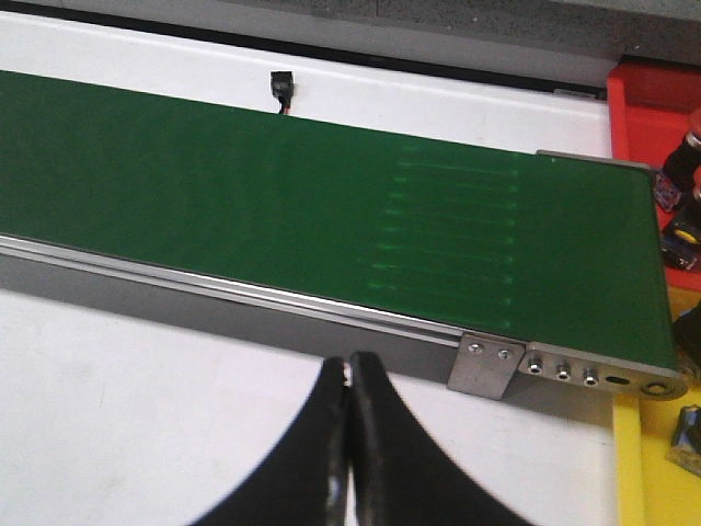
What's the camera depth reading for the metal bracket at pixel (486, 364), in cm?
30.3

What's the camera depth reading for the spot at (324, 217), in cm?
33.9

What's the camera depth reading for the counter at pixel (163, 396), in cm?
34.1

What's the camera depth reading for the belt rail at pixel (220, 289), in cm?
31.7

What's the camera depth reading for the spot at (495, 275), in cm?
31.1

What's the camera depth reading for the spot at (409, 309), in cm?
29.8

